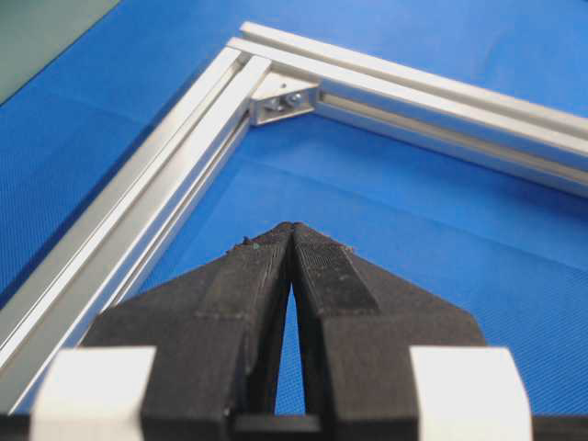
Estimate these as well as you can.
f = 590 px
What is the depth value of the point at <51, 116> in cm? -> Approx. 32.5 centimeters
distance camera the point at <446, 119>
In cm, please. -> Approx. 30.5 centimeters
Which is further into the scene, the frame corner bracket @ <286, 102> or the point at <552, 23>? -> The point at <552, 23>
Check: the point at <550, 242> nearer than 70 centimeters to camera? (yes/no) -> Yes
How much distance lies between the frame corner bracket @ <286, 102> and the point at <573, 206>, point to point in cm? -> Approx. 16.0 centimeters
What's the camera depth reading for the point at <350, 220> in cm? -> Approx. 28.7 centimeters
